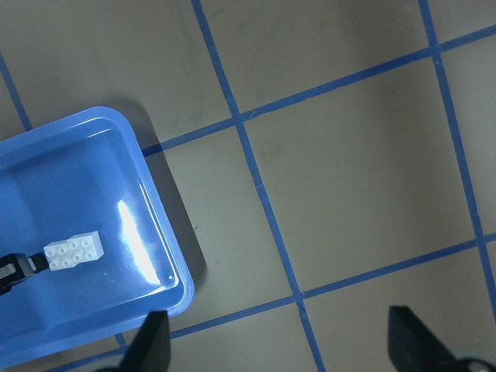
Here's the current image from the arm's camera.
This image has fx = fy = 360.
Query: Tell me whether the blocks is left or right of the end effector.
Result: Left
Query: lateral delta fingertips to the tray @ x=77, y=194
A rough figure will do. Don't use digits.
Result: Left two hundred twenty-eight millimetres
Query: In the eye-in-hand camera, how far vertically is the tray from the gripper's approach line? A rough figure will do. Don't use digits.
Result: Up fourteen millimetres
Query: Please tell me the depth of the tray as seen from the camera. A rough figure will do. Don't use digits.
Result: Four hundred fifty-two millimetres
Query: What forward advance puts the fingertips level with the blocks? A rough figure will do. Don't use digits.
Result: Two hundred eighty millimetres
